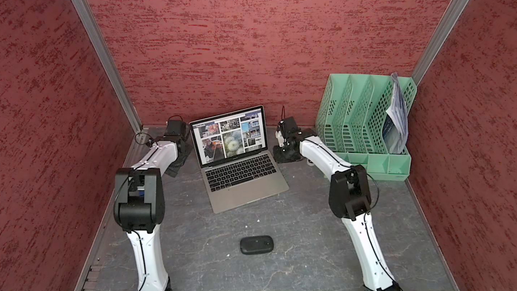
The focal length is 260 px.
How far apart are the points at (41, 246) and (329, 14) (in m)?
1.10
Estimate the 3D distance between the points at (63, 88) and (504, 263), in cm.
132.3
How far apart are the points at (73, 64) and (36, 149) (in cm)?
30.5
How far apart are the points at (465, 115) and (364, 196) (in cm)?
46.2
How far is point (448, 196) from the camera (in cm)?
89.6
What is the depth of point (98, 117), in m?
0.95
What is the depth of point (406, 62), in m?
1.01
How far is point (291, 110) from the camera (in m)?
1.20
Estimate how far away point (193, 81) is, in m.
1.07
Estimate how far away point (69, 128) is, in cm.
80.2
